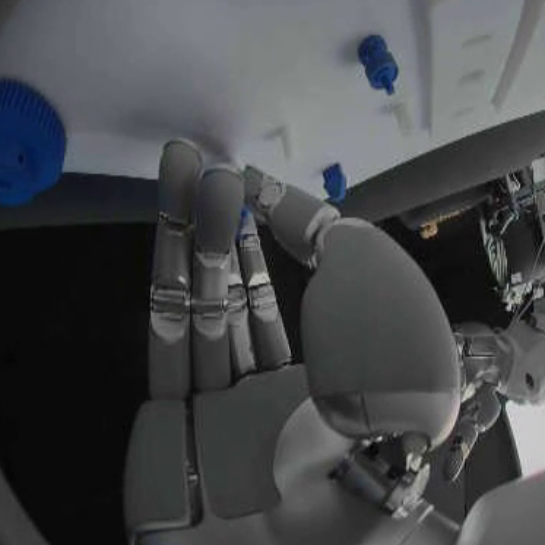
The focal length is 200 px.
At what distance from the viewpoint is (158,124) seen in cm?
7.6

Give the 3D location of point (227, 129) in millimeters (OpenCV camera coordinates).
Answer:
(-26, -61, 93)

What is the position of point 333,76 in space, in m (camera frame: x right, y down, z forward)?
(0.027, -0.073, 0.070)

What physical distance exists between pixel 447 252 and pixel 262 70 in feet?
8.677

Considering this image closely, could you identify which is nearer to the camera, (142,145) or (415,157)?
(142,145)

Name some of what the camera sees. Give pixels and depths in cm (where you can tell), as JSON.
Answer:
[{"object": "blue peg", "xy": [374, 63], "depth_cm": 5.2}, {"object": "blue gear", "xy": [13, 139]}, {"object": "board", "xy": [238, 8]}]

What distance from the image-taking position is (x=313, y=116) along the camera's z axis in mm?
95

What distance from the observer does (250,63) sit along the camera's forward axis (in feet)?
0.195

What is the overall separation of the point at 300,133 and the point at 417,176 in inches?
9.01

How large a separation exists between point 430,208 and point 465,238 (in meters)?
1.469

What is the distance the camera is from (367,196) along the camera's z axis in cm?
28.8

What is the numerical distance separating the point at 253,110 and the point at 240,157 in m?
0.038

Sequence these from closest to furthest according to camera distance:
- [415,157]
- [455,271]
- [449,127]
[449,127] → [415,157] → [455,271]

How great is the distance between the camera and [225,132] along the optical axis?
95mm

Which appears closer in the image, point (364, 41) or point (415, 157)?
point (364, 41)

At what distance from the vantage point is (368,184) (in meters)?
0.235

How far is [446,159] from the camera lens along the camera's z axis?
0.177 metres

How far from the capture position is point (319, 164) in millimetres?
151
